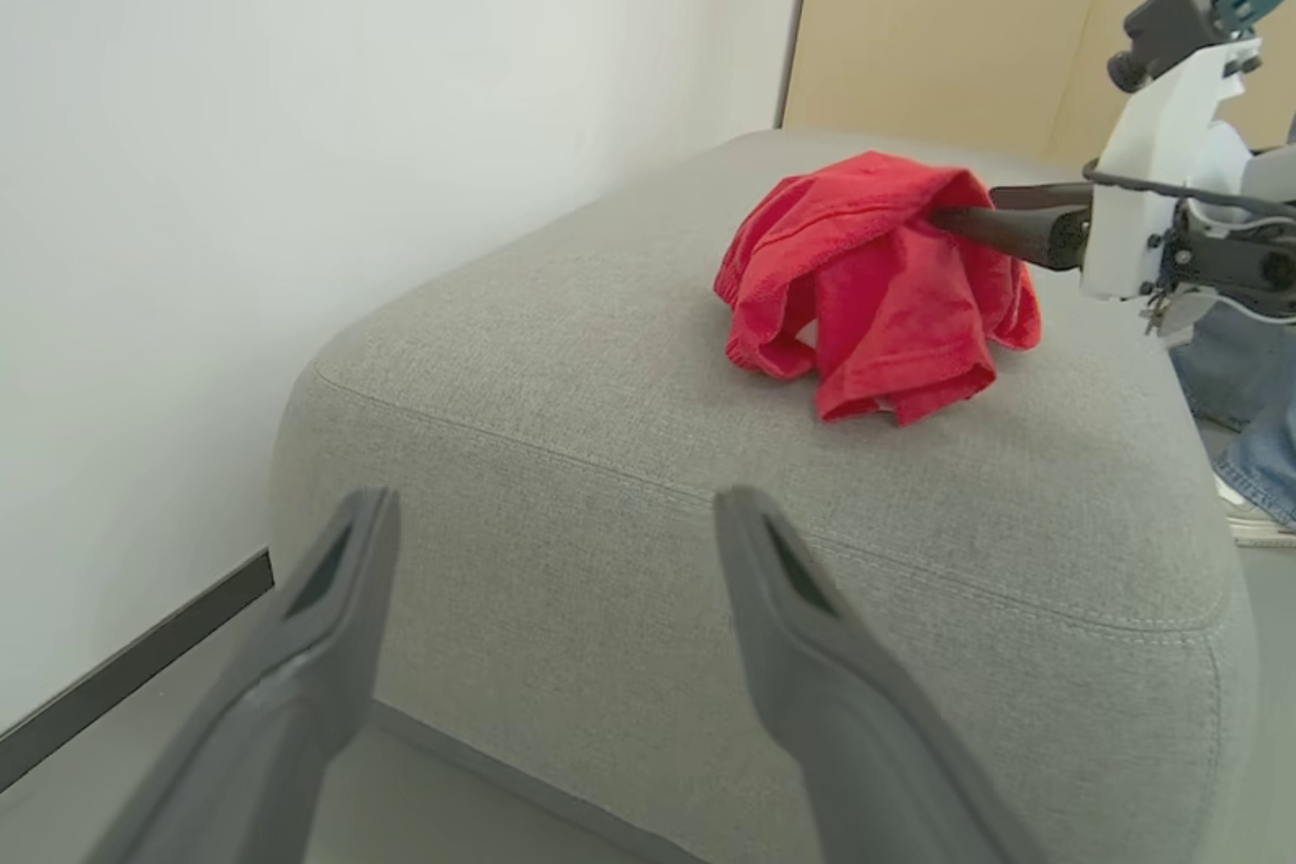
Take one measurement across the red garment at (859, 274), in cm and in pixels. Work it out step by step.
Actual span ≈ 14.1 cm
Endpoints: (816, 173), (921, 416)
Span in the image = √((921 - 816)² + (416 - 173)²) = 265 px
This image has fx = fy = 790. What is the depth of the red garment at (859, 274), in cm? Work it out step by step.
Depth = focal length × actual span / span in the image = 790 × 14.1 / 265 = 42.0 cm
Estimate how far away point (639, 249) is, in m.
0.62
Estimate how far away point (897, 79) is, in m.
1.66
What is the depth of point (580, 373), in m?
0.46
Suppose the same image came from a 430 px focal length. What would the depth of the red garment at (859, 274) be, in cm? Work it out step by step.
Depth = focal length × actual span / span in the image = 430 × 14.1 / 265 = 22.9 cm
